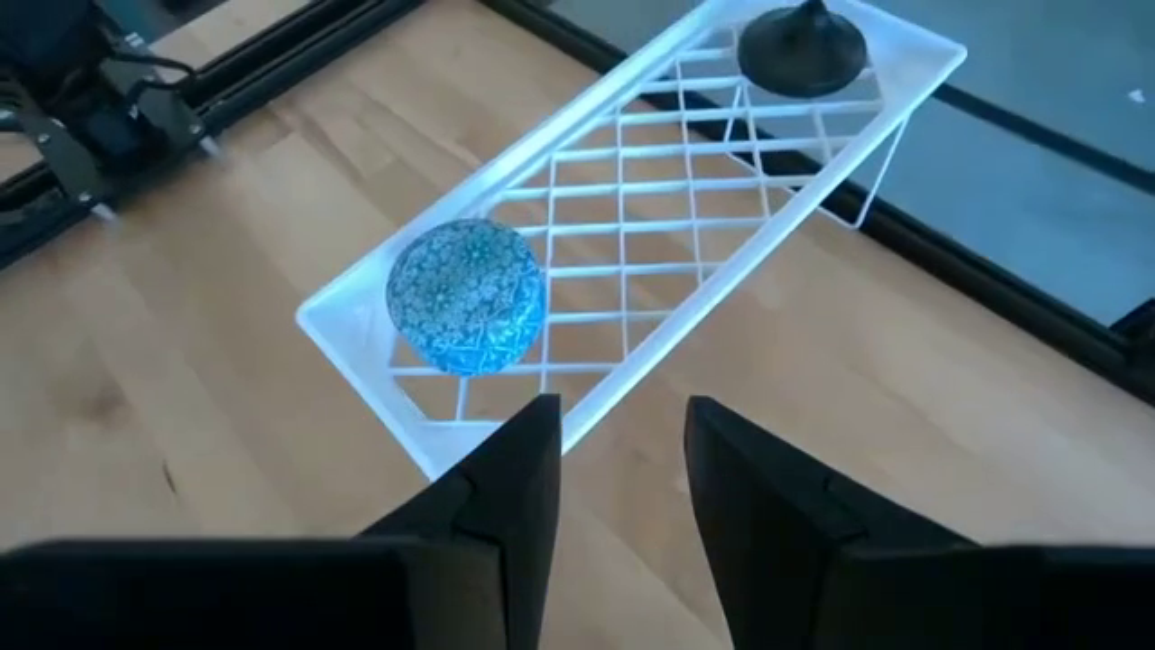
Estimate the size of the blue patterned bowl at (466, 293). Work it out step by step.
True size ~ 6.7 cm
Edge pixels: (433, 227), (502, 366)
Apparent size = sqrt((502 - 433)**2 + (366 - 227)**2) = 155 px
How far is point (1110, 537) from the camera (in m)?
0.332
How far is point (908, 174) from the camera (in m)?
1.469
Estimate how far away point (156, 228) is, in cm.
51.3
